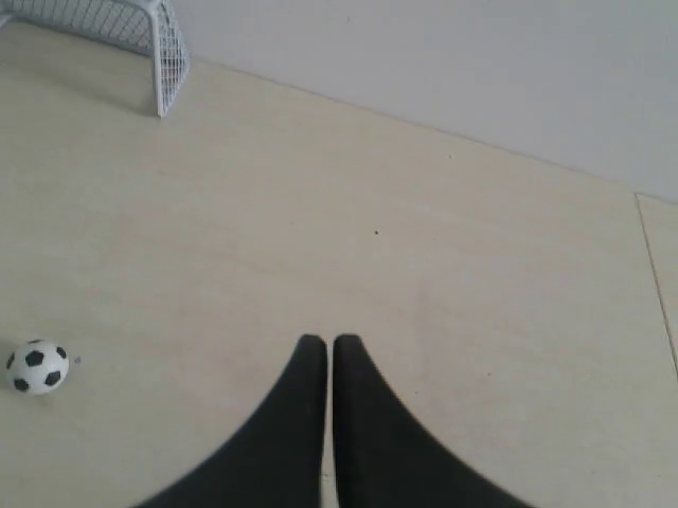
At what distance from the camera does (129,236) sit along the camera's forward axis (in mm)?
432

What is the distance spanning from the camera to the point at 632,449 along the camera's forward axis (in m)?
0.428

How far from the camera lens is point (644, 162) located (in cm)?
58.0

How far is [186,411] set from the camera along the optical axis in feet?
1.197

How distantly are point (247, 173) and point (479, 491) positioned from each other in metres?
0.457

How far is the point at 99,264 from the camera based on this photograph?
0.412 metres

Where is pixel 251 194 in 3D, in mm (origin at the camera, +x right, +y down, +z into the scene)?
(-80, -35, 486)

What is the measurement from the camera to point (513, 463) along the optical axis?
399 millimetres

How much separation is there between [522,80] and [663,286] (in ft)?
0.839

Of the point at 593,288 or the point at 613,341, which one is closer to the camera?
the point at 613,341

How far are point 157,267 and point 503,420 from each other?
302 millimetres

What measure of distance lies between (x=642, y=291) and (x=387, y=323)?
28.0 cm

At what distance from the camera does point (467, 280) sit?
48.7 cm

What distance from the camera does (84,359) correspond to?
369 mm

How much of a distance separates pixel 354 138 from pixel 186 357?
29.1 centimetres

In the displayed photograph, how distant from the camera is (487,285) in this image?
1.603 ft

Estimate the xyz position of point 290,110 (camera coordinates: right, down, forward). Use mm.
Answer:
(-50, -131, 563)

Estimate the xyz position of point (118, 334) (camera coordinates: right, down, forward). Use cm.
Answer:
(-16.0, 7.5, 38.4)

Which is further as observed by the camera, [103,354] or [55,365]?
[103,354]

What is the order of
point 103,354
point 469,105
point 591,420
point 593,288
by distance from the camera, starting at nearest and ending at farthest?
point 103,354 < point 591,420 < point 593,288 < point 469,105

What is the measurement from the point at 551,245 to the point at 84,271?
17.12 inches

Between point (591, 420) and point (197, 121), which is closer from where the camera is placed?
point (591, 420)

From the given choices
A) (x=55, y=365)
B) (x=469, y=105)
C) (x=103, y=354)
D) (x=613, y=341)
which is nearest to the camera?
(x=55, y=365)
